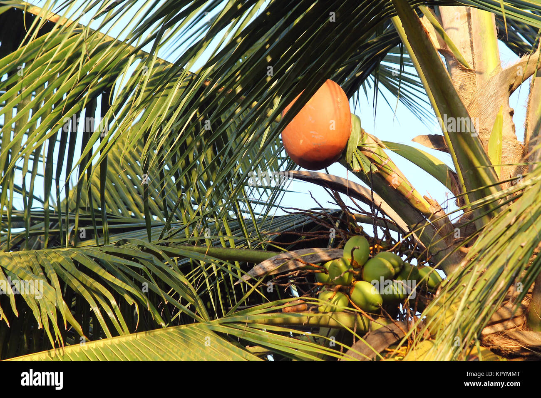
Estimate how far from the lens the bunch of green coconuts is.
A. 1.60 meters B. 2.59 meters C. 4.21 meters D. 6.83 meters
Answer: B.
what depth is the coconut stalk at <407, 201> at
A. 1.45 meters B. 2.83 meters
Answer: B.
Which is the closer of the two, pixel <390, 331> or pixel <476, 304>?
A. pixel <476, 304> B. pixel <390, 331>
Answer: A.
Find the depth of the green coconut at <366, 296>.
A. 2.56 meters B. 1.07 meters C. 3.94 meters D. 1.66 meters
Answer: A.
